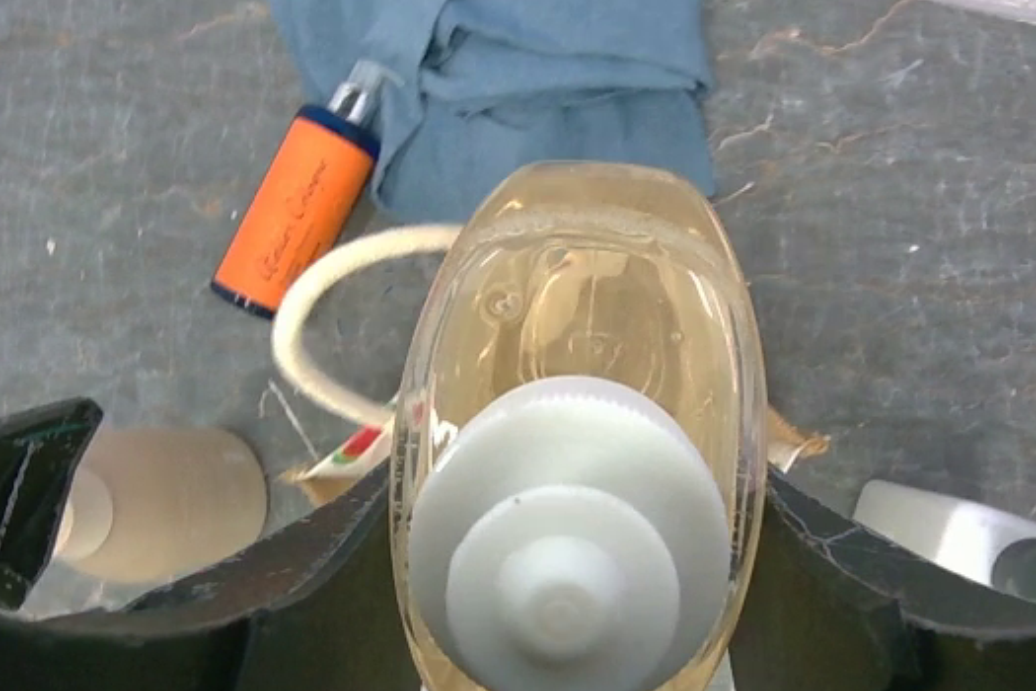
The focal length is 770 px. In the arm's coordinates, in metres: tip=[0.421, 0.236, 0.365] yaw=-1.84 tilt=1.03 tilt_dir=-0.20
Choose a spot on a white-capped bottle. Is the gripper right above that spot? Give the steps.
White-capped bottle: pixel (579, 443)
Going straight down, the gripper lands at: (576, 458)
Error right in the picture ~ 0.008 m
Error up in the picture ~ 0.000 m
Picture right, in the arm's axes = (cos(yaw), sin(yaw)) = (cos(-1.84), sin(-1.84)) = (-0.266, -0.964)
Picture up, in the arm's axes = (-sin(yaw), cos(yaw)) = (0.964, -0.266)
Move = error right * picture right + error up * picture up = 0.008 * (-0.266, -0.964) + 0.000 * (0.964, -0.266) = (-0.002, -0.008) m
Goal = tip + move = (0.421, 0.236) + (-0.002, -0.008) = (0.419, 0.228) m
Distance to move = sqrt((-0.002)**2 + (-0.008)**2) = 0.008 m
Lined up (within 0.02 m)? 0.008 < 0.02, so yes
